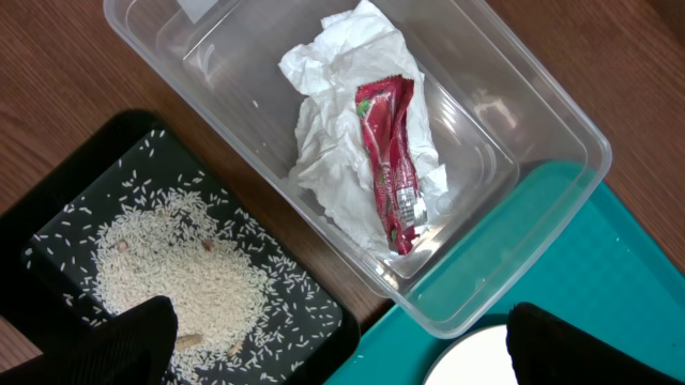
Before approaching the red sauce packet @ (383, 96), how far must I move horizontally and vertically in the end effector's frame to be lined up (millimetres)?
31 millimetres to the right, 20 millimetres up

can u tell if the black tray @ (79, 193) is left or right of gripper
left

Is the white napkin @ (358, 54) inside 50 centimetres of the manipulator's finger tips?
yes

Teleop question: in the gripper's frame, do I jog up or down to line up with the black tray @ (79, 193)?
down

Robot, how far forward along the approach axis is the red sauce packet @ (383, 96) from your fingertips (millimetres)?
208 millimetres

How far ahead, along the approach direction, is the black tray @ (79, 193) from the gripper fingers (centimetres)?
19.7 centimetres

